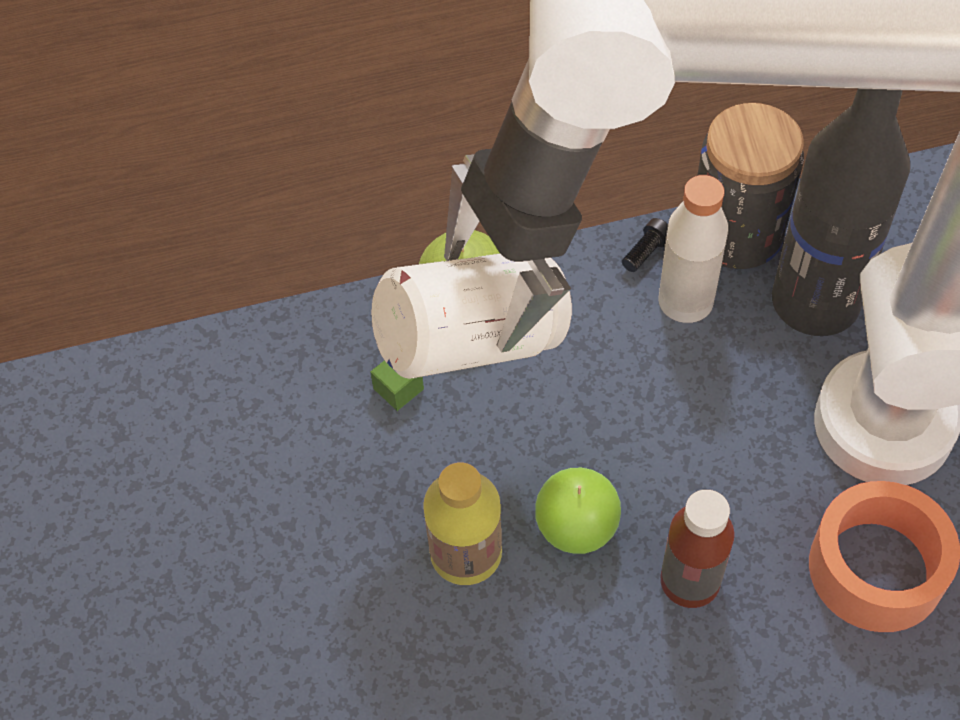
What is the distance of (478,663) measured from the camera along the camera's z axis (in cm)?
108.4

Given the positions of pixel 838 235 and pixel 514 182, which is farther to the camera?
pixel 838 235

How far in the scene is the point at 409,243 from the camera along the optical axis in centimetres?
220.9

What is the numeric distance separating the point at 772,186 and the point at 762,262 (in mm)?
105

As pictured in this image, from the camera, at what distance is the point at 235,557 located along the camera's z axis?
3.721 ft

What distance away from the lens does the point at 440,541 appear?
1060 millimetres

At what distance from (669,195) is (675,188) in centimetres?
1.7

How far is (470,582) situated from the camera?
111.3 centimetres

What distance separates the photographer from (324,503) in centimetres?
115.6

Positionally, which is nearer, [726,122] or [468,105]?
[726,122]

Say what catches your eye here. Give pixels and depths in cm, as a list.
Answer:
- bottle (694, 252): 114.9 cm

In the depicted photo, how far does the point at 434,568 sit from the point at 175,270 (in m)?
1.189

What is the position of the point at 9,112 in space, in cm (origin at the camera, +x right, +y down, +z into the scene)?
(-76.5, -40.3, 236.8)

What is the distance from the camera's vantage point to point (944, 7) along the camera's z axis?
0.786 m

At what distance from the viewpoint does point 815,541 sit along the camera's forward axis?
1097 mm

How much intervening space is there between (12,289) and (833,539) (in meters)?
1.488

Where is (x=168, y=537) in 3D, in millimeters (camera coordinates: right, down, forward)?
(-245, 140, 1145)

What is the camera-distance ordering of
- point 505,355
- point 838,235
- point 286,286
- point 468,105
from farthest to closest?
point 468,105 > point 286,286 > point 838,235 > point 505,355
